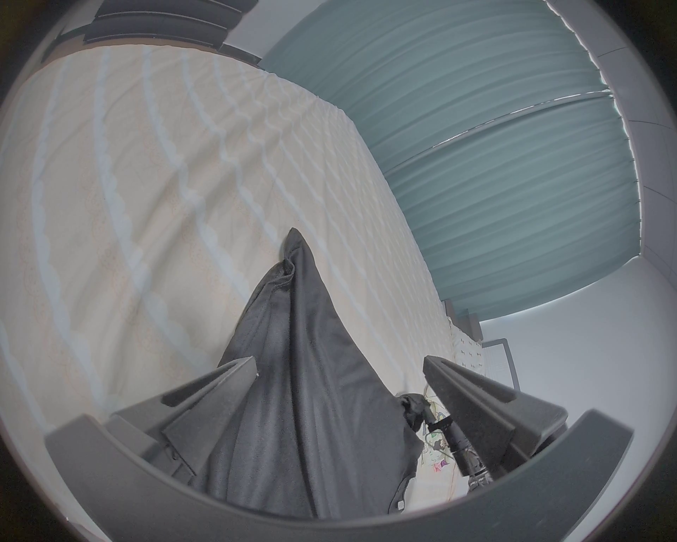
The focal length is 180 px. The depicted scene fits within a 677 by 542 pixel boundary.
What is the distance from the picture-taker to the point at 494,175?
96.3cm

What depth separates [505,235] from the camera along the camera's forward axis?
1.117 m

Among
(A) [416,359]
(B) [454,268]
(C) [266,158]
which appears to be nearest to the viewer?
(C) [266,158]

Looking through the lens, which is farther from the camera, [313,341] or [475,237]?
[475,237]

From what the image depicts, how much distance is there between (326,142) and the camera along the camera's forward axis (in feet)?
1.571

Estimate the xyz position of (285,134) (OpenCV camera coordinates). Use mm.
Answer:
(-108, -285, 321)

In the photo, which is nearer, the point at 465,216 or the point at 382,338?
the point at 382,338

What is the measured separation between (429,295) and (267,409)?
38.48 inches

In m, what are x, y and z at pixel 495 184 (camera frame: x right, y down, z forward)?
(1.150, -0.627, 0.990)

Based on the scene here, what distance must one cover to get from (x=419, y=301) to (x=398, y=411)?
0.484 metres

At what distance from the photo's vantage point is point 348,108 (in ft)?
3.738

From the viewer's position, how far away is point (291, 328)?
0.653 ft

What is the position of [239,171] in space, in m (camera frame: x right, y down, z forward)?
(-0.128, -0.130, 0.205)

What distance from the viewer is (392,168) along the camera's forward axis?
4.086 feet

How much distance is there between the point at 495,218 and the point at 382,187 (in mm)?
1016

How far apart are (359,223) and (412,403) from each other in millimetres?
454

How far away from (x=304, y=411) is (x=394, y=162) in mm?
1512

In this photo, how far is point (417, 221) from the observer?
1379 mm

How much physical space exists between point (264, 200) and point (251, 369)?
21.4 centimetres

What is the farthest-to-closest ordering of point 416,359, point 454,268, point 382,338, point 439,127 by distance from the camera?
point 454,268, point 439,127, point 416,359, point 382,338

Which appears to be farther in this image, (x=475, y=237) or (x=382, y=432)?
(x=475, y=237)

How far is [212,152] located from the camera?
0.573 ft

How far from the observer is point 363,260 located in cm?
41.1
